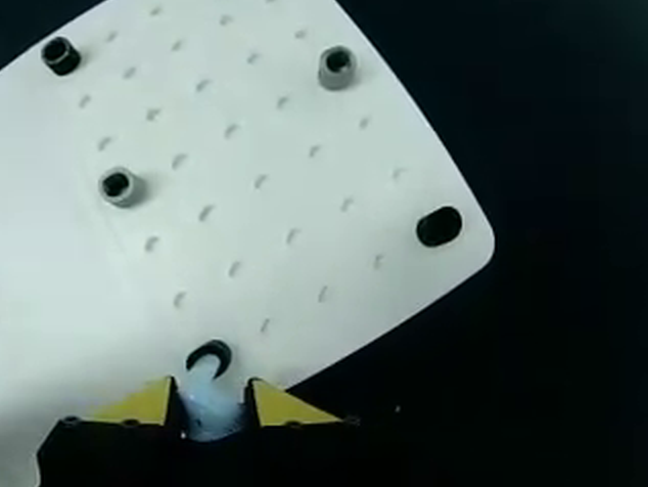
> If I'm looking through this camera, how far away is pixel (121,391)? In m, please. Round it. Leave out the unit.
0.12
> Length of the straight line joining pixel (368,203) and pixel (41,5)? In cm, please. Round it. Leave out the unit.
17
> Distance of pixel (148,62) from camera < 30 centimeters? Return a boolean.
True
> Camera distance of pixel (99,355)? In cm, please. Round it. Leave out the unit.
12
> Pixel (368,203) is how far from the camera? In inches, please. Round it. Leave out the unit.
5
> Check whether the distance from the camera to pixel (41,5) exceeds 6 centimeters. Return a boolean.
True
